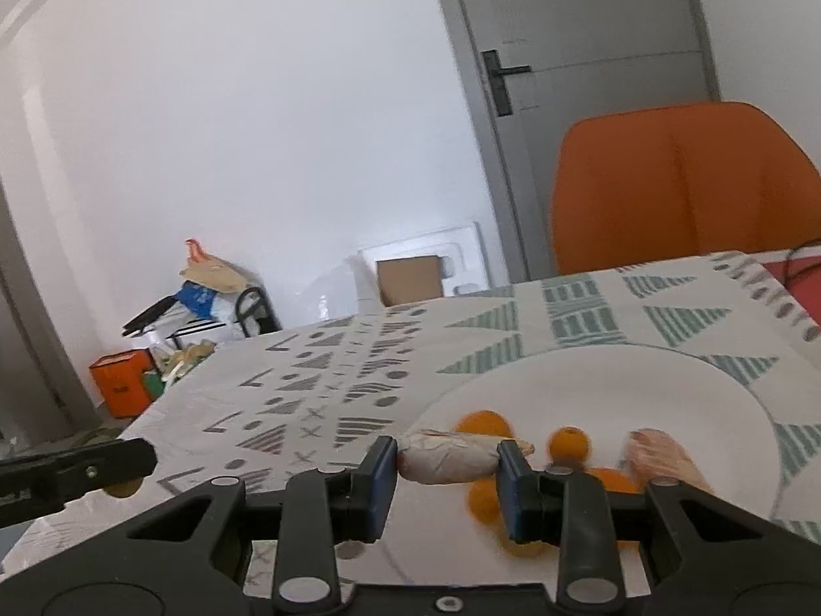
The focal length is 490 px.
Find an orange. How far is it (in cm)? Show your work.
Pixel: (568, 443)
Edges: (547, 445), (590, 444)
Size in the image = sqrt((590 - 547)^2 + (445 - 444)^2) = 43 px
True size: about 2.4 cm
Distance = focal length * true size / size in the image = 490 * 2.4 / 43 = 27.3 cm
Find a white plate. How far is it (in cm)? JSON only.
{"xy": [608, 390], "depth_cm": 29.4}
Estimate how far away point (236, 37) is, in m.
1.510
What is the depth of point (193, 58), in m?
1.556
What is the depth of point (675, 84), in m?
1.408
